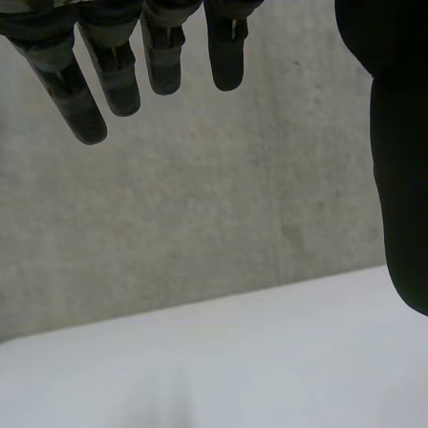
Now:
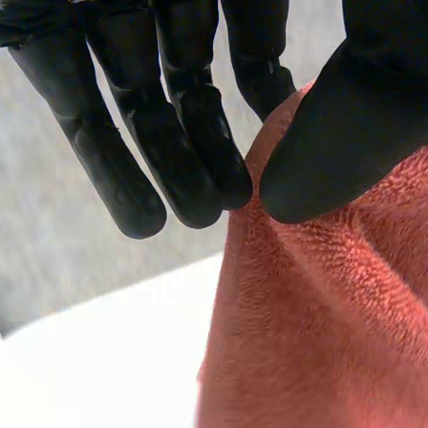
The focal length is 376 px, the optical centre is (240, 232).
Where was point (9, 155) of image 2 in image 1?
[26, 171]
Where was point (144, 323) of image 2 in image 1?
[129, 366]
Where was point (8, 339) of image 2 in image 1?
out of view
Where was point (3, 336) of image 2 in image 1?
out of view
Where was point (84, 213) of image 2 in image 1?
[89, 238]
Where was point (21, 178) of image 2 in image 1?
[34, 195]
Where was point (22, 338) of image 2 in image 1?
[4, 355]
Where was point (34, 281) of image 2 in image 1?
[28, 297]
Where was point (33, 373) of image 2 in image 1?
[8, 401]
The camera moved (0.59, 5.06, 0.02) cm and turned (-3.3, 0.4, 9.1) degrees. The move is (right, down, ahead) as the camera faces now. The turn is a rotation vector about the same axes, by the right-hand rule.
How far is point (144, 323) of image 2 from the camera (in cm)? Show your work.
Same point in image 1: (129, 366)
Lens distortion: small
Without the rotation = (129, 366) rotated by (3.3, -0.4, -9.1) degrees = (149, 358)
Parallax in y = 358 - 323 = 35 px
Pixels from centre = 358 - 232 = 126 px
Depth = (focal length × move down - pixels from centre × move ahead) / parallax = (376 × 5.06 - 126 × 0.02) / 35 = (1902.56 - 2.52) / 35 = 1900.04 / 35 = 54.3 cm
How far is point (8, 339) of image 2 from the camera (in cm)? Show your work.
Same point in image 1: out of view, so can't triangulate
Estimated depth ≈ 64.8 cm
